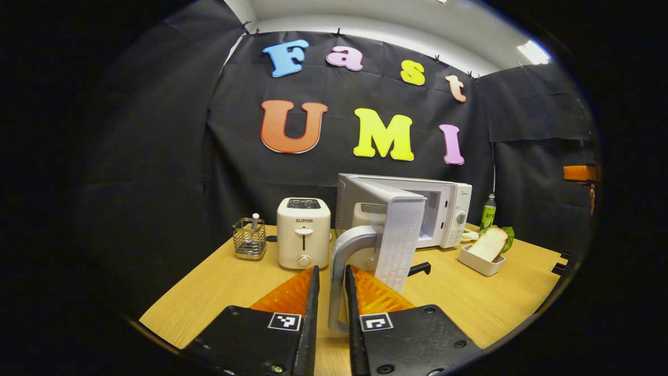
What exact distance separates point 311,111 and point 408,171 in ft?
2.093

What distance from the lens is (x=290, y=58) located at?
775 mm

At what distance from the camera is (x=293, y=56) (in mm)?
777

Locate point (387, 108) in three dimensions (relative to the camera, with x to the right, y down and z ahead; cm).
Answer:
(30.9, -52.3, 91.7)

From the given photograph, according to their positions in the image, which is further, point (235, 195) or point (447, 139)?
point (447, 139)

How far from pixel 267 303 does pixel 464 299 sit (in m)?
0.392

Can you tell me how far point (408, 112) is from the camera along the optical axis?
0.939 meters

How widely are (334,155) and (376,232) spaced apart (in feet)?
2.547

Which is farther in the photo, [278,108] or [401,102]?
[401,102]

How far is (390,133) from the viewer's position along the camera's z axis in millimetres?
927

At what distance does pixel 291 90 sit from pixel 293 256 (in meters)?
0.880

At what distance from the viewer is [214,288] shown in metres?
0.242

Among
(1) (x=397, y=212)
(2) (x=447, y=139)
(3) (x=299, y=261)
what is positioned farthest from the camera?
(2) (x=447, y=139)

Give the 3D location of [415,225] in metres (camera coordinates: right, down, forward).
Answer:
(0.058, 0.030, 0.118)

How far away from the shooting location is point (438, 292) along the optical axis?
280 millimetres

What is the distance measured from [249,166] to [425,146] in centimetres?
96.3

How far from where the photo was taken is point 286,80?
2.585 ft

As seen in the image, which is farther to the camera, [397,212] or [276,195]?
[276,195]

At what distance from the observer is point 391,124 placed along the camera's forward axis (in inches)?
36.45

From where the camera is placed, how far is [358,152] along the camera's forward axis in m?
0.900

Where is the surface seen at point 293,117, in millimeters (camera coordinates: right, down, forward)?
(-202, -394, 811)

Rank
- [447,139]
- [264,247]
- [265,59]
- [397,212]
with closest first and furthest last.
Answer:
[397,212], [264,247], [265,59], [447,139]

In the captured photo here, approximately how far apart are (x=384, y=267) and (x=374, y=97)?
1.039 meters
